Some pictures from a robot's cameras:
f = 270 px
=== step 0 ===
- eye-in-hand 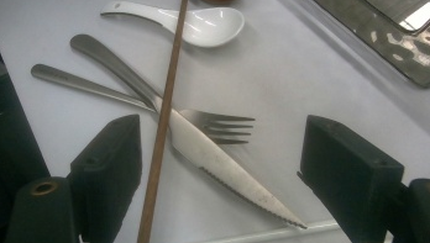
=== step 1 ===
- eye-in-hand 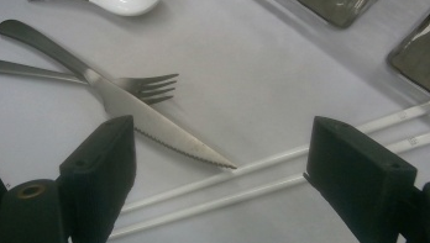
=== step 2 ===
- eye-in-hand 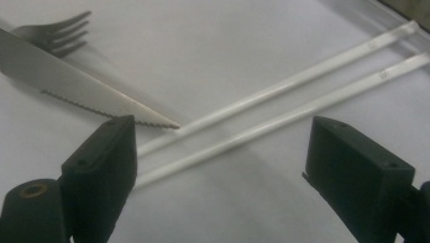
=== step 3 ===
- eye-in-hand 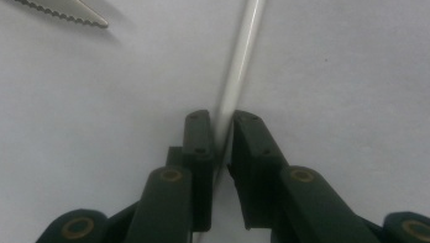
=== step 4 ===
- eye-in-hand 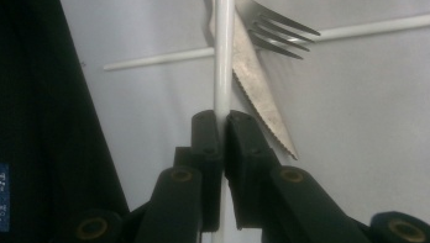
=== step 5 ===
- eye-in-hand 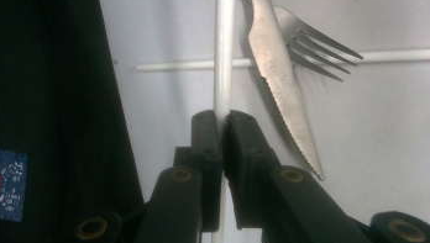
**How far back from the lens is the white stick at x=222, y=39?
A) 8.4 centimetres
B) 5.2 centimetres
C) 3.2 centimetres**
A

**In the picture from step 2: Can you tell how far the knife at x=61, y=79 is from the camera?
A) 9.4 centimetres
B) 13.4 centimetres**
B

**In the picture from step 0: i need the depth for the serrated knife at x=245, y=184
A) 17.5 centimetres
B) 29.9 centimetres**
A

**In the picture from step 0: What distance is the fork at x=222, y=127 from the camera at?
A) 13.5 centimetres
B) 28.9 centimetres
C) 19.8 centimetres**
C

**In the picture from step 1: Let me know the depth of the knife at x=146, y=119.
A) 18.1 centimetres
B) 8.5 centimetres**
A

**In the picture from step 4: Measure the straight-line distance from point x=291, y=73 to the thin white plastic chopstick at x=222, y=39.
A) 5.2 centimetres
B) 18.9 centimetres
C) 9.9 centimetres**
C

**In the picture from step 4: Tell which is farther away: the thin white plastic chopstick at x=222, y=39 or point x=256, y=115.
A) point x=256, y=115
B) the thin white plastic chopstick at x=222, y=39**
A

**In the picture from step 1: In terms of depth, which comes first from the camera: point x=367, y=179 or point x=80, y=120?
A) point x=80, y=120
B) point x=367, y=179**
B

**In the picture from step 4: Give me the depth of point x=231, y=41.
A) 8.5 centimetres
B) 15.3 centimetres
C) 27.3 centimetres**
A

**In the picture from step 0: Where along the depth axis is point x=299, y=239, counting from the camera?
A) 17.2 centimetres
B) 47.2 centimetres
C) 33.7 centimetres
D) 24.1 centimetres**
A

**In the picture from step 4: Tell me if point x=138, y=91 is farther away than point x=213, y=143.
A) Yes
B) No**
A

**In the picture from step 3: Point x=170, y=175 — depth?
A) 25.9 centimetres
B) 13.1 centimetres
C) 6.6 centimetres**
C

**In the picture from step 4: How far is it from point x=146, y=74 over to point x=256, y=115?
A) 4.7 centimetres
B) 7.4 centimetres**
B

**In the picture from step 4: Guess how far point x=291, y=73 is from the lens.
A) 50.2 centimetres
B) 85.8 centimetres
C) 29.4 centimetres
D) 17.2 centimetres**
D

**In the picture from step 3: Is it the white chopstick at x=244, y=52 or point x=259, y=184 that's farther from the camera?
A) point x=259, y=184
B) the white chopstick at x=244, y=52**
B

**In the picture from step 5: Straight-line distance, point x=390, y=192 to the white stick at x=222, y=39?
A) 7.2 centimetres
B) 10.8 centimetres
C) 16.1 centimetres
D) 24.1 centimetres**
C

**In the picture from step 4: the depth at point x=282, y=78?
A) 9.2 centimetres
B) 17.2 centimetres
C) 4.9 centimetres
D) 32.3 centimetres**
B

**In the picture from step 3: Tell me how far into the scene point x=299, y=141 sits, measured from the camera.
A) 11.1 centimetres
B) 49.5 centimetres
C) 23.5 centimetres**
A

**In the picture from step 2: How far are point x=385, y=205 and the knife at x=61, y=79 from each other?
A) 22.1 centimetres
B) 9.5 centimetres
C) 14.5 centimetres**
C

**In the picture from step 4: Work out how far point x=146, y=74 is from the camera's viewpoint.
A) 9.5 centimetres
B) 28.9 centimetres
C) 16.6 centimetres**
C

